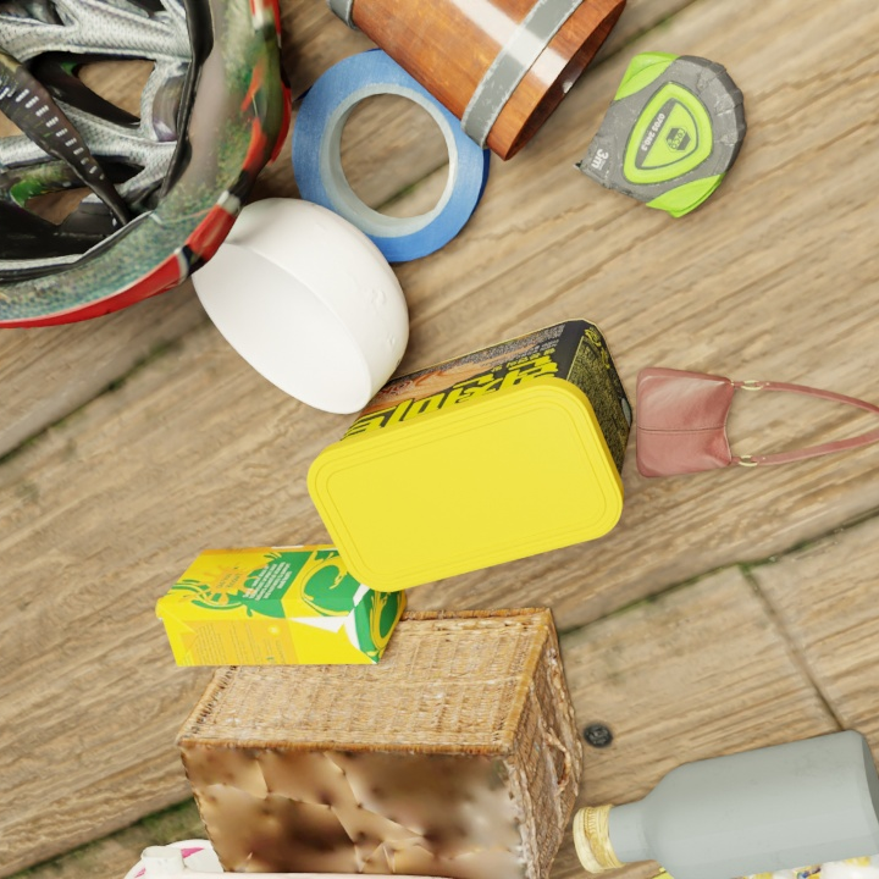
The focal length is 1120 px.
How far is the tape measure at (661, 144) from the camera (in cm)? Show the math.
Edge pixels: (709, 59), (636, 200)
Real span ≈ 6.8 cm
Span in pixels = √((709 - 636)² + (200 - 59)²) = 159 px
Distance from the camera = focal length × real span / span in pixels = 1120 × 6.8 / 159 = 47.9 cm
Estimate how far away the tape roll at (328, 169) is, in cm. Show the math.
Edge pixels: (306, 93), (460, 231)
Real span ≈ 9.5 cm
Span in pixels = √((460 - 306)² + (231 - 93)²) = 207 px
Distance from the camera = focal length × real span / span in pixels = 1120 × 9.5 / 207 = 51.4 cm
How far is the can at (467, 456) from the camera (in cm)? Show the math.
Edge pixels: (320, 517), (631, 413)
Real span ≈ 15.3 cm
Span in pixels = √((631 - 320)² + (517 - 413)²) = 328 px
Distance from the camera = focal length × real span / span in pixels = 1120 × 15.3 / 328 = 52.2 cm
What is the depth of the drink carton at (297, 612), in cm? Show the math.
Edge pixels: (156, 608), (406, 603)
Real span ≈ 13.6 cm
Span in pixels = √((406 - 156)² + (608 - 603)²) = 250 px
Distance from the camera = focal length × real span / span in pixels = 1120 × 13.6 / 250 = 60.9 cm
